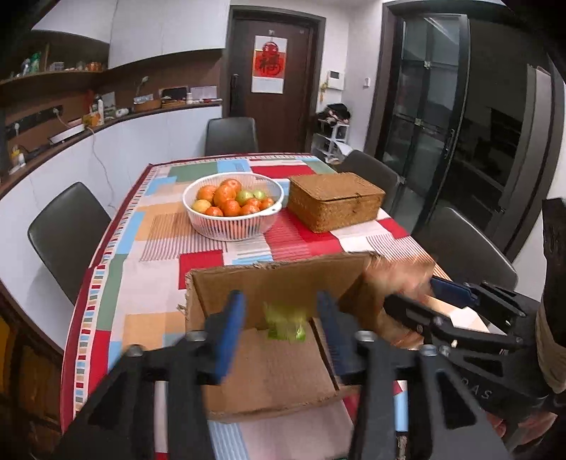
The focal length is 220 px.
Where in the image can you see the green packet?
(285, 324)

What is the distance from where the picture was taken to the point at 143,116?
129.0cm

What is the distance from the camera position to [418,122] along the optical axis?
1.192m

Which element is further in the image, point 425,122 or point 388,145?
point 388,145

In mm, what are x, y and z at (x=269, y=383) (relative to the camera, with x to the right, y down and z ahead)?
(-15, 195, 251)

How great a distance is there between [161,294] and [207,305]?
0.170m

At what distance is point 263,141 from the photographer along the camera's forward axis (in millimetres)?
2212

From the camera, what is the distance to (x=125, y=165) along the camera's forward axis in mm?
1395

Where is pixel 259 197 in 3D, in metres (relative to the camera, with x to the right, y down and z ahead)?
(-0.056, -0.113, 0.564)

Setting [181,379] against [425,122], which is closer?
[181,379]

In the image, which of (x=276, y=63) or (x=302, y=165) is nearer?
(x=302, y=165)

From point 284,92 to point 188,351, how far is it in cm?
244.2

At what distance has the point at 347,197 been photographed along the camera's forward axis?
0.511m

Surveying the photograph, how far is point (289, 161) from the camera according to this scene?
98.4 centimetres

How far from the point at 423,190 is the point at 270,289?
1.576 metres

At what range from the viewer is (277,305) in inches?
10.91

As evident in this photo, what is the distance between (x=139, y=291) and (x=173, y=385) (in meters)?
0.376

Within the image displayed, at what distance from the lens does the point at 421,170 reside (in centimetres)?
130.8
